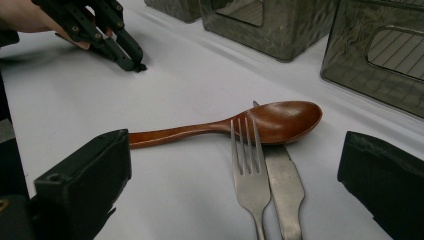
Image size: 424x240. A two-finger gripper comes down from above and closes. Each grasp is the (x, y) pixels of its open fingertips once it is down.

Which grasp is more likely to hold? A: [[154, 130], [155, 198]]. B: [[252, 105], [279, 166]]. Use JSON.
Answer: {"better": "B", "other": "slips"}

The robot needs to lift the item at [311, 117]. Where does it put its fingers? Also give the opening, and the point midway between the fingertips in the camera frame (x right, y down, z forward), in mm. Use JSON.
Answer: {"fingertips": [[218, 117], [222, 165]], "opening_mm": 48, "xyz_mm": [7, 16, 176]}

